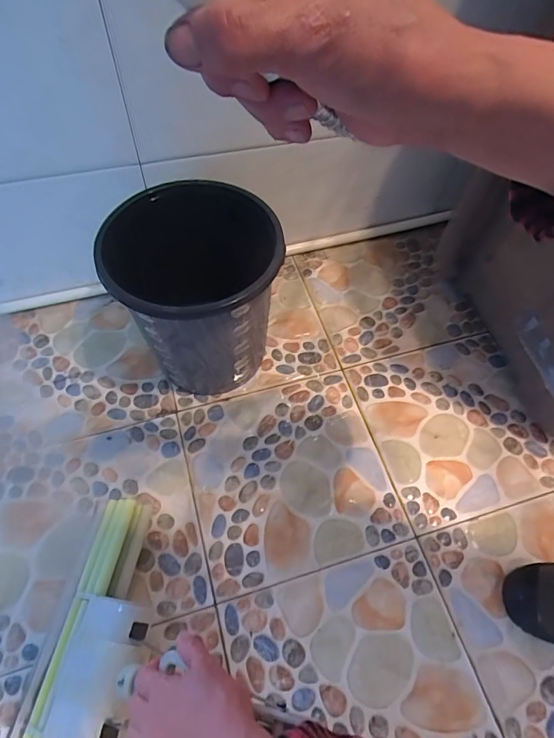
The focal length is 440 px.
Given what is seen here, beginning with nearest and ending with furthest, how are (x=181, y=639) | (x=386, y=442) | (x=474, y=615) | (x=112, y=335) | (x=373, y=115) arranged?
1. (x=373, y=115)
2. (x=181, y=639)
3. (x=474, y=615)
4. (x=386, y=442)
5. (x=112, y=335)

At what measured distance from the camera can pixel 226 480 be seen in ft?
2.234

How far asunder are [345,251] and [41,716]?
88.1 cm

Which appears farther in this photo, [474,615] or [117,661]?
[474,615]

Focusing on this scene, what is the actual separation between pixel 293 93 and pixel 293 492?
575mm

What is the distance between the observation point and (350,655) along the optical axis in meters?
0.565

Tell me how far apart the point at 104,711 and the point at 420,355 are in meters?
0.681

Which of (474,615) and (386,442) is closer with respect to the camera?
(474,615)

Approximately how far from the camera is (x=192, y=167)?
729 mm

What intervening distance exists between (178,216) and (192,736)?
0.612 m

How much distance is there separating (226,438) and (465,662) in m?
0.448

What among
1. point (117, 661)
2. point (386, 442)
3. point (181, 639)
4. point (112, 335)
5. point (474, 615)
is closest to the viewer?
point (181, 639)

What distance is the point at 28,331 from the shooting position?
32.49 inches

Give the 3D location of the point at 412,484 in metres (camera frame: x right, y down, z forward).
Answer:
(0.211, 0.181, 0.681)

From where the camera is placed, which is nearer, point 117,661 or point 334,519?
point 117,661

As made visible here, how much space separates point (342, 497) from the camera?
2.198 ft

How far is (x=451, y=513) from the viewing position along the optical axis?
0.660 meters

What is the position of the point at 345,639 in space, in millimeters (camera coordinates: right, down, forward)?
(90, 356, 575)

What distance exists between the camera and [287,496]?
66.5cm

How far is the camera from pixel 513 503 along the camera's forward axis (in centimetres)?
66.7

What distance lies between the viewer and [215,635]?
0.577 meters

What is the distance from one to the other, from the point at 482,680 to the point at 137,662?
424 mm

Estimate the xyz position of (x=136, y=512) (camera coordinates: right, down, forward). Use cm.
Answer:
(-19.2, 19.6, 59.5)
